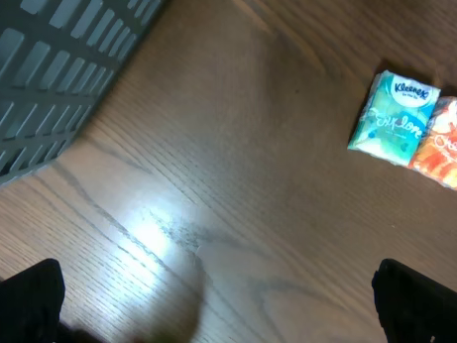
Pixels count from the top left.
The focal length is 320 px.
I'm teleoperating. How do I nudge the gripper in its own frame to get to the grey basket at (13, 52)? Left by 3.7in, then up by 2.1in, then forward by 3.5in
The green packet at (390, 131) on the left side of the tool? No
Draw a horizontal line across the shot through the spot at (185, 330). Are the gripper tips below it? No
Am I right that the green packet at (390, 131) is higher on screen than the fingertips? Yes
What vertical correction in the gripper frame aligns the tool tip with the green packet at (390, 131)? Down by 1.0in
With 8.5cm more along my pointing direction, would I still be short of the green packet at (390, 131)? Yes
